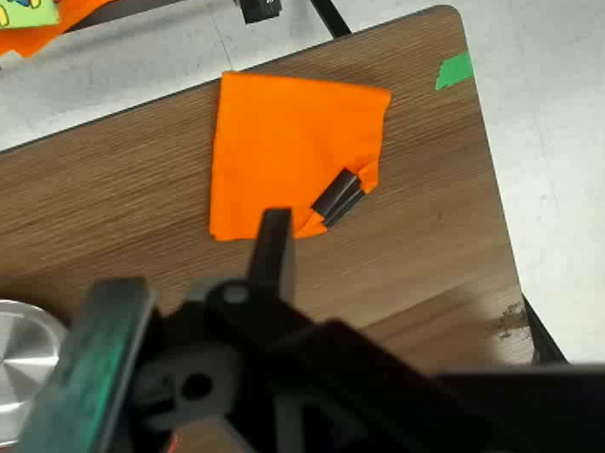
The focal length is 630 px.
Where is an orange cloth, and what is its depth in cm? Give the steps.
Location: (299, 124)
Endpoints: (212, 154), (377, 171)
Size in the image = √((377 − 212)² + (171 − 154)²) = 166 px
Real size ≈ 15.4 cm
Depth = focal length × real size / size in the image = 630 × 15.4 / 166 = 58.4 cm
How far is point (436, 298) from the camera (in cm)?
66.4
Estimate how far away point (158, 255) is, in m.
0.568
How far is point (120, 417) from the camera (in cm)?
8.7
